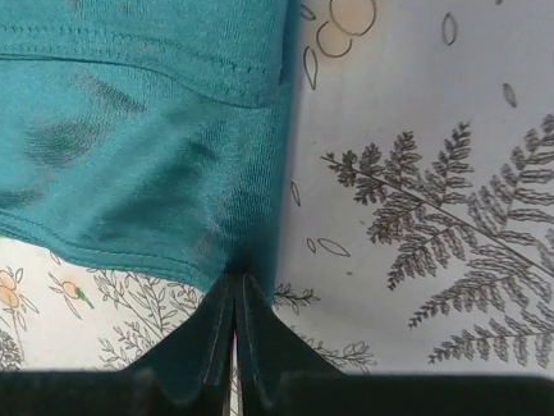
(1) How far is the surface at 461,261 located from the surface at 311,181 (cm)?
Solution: 4.2cm
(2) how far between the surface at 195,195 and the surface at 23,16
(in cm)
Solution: 7.2cm
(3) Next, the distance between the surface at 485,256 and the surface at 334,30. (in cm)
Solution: 6.4cm
